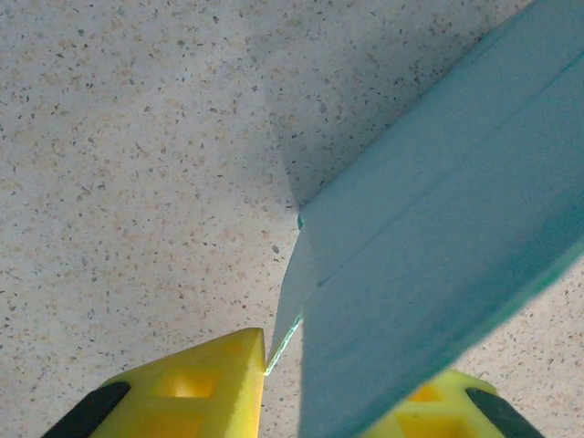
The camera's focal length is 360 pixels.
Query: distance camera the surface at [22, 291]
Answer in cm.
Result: about 21.1 centimetres
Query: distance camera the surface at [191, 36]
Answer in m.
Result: about 0.188 metres
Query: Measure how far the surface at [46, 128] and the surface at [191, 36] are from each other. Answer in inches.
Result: about 3.7 inches
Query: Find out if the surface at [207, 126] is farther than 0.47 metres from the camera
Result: nope
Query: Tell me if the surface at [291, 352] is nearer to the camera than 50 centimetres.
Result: yep
